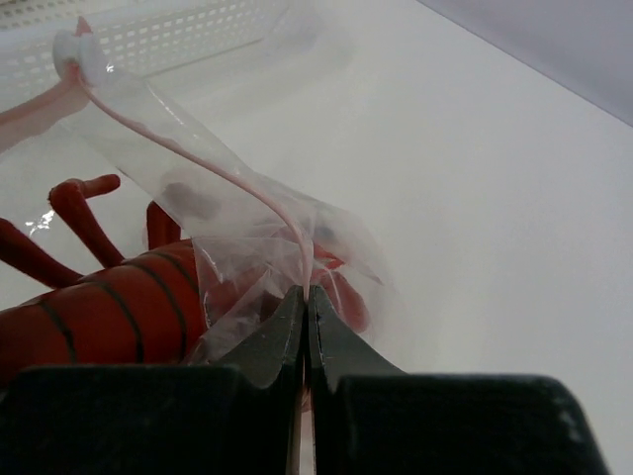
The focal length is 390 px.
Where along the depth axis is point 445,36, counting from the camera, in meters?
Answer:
0.527 meters or so.
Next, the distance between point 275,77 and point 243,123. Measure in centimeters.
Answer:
Roughly 7.4 centimeters.
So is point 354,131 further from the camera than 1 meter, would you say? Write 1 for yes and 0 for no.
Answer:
0
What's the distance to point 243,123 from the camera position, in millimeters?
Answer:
Maybe 383 millimeters.
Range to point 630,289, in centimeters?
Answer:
Approximately 43.3 centimeters.
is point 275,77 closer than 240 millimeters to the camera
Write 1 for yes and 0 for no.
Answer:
0
